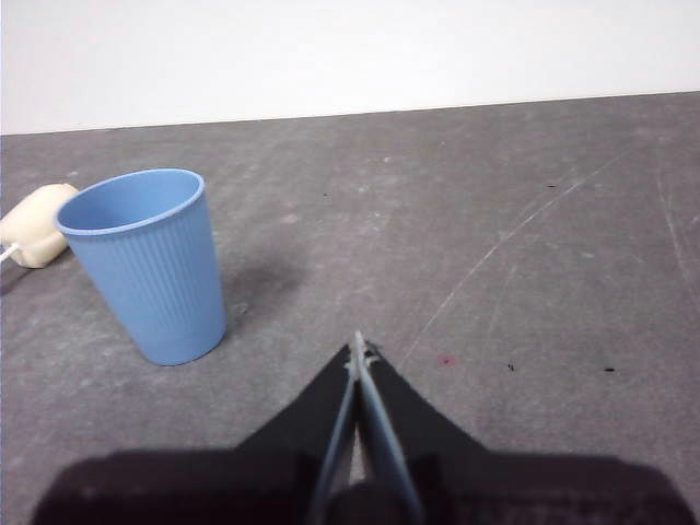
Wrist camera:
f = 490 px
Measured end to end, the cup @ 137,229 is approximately 118 mm.
